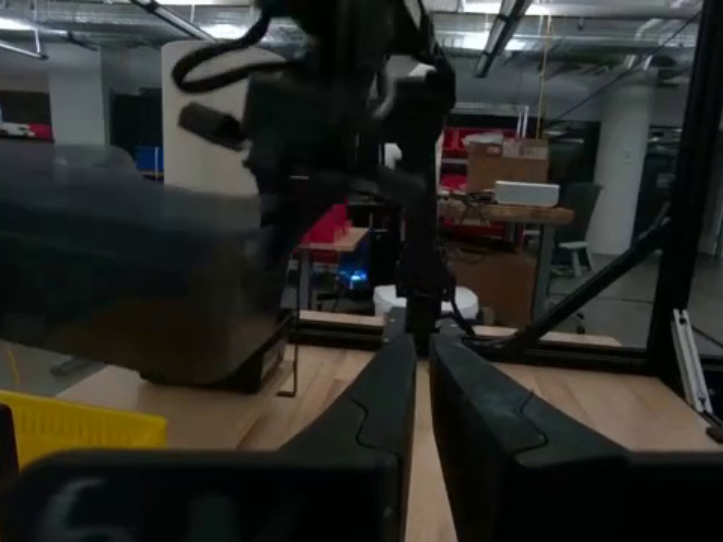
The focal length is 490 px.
closer to camera (the spot at <249, 380> vs the spot at <595, 80>): The spot at <249, 380>.
viewer distance to the spot at <505, 231>: 2.73m.
depth of the spot at <121, 134>: 4.72m.
the spot at <639, 137> distance to camera: 4.48m.
lens-to-spot at <59, 65> distance: 4.84m.
depth at the spot at <95, 35>: 4.77m.
Distance (the spot at <639, 137>, the spot at <59, 65>): 5.61m.
d(the spot at <595, 80>, the spot at <505, 231>): 2.77m.
